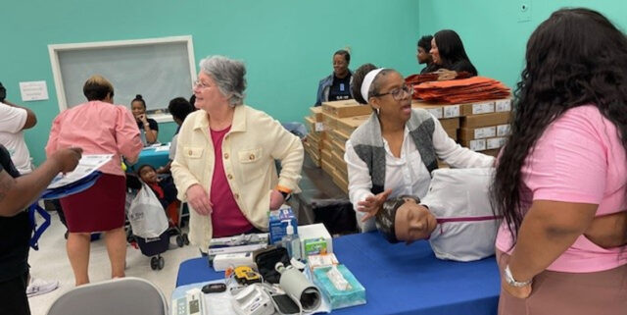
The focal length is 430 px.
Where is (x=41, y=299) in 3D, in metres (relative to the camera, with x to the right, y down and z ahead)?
(-1.86, 0.97, 2.95)

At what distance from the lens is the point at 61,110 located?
5004 mm

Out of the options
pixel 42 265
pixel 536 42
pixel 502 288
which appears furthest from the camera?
pixel 42 265

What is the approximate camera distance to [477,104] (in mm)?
2389

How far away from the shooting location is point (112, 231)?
9.61 feet

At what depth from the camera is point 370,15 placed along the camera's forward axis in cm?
542

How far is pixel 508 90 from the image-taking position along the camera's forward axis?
97.8 inches

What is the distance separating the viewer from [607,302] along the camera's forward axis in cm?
101

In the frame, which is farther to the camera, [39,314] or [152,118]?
[152,118]

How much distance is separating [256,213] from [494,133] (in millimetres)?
1418

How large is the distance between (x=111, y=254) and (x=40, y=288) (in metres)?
0.62

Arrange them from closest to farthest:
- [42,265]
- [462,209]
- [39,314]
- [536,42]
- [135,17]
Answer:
[536,42] → [462,209] → [39,314] → [42,265] → [135,17]

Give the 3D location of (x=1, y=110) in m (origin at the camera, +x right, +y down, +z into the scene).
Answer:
(-2.02, -0.30, 2.79)

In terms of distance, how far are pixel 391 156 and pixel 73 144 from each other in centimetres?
203

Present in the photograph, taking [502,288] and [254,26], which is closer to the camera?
[502,288]

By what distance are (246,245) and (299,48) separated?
159 inches

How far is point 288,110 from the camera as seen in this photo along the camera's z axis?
215 inches

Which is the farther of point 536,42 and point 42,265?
point 42,265

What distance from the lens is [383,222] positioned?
5.27ft

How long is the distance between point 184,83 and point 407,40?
2867 mm

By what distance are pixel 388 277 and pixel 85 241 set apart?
2210 mm

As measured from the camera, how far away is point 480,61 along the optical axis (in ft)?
13.6

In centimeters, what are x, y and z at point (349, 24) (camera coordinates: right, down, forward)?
(45, -166, 540)
